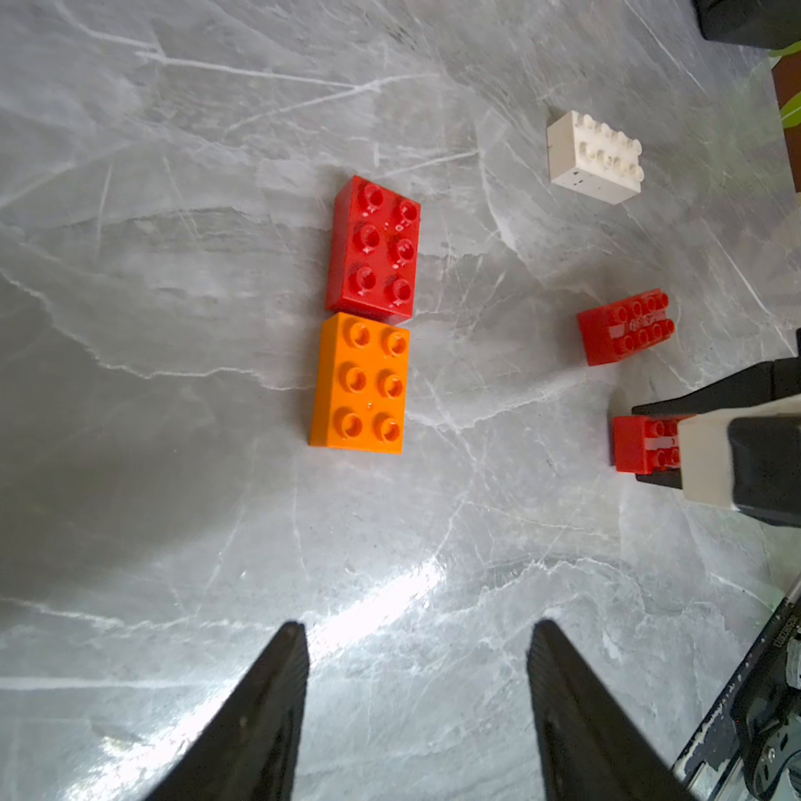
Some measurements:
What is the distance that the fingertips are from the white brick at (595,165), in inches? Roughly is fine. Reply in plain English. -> Straight-line range from the fingertips to the white brick at (595,165): 11 in.
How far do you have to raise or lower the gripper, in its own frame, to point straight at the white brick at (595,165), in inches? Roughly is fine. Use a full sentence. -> The gripper's vertical error to the white brick at (595,165), expressed in its own frame, is 3 in up.
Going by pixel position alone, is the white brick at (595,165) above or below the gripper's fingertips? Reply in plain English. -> The white brick at (595,165) appears above the gripper's fingertips in the image.
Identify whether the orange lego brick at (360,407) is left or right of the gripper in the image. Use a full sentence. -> Compared with the jaws, the orange lego brick at (360,407) is off to the left.
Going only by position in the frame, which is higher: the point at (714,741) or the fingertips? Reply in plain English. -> The fingertips are higher in the frame.
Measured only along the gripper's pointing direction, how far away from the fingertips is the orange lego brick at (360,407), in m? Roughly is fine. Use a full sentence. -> The orange lego brick at (360,407) lies ahead of the gripper tips, along the gripper axis, by 0.09 m.
